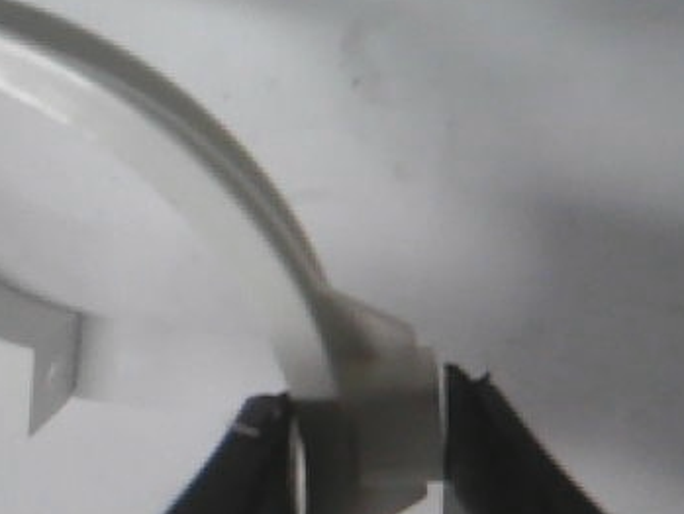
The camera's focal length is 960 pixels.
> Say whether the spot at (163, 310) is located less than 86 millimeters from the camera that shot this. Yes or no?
No.
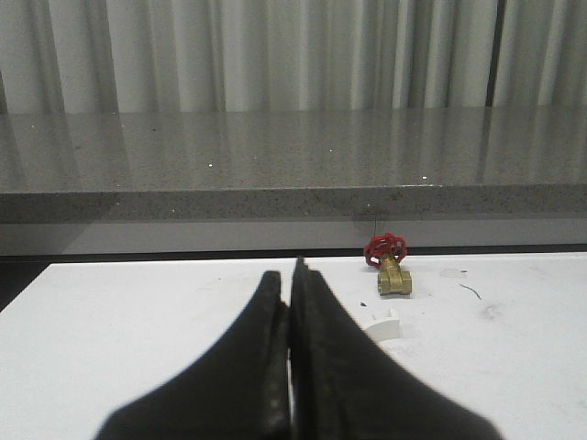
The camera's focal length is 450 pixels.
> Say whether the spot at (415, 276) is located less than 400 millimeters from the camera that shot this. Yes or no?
No.
